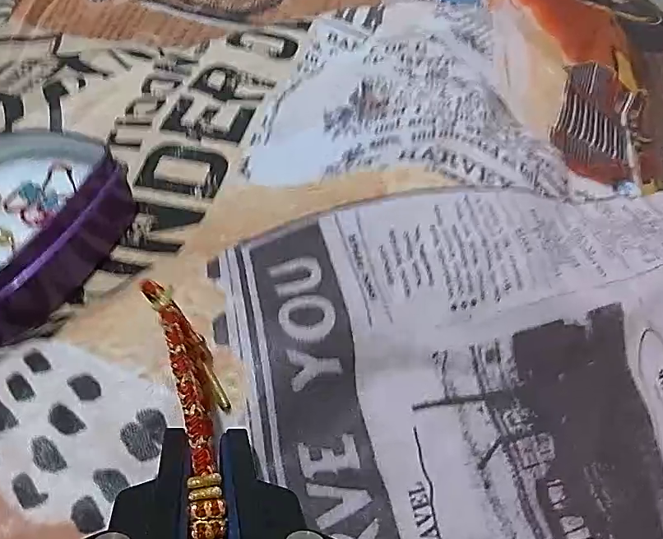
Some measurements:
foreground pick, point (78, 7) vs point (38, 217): point (38, 217)
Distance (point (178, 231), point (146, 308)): 6.3 centimeters
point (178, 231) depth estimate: 19.8 centimeters
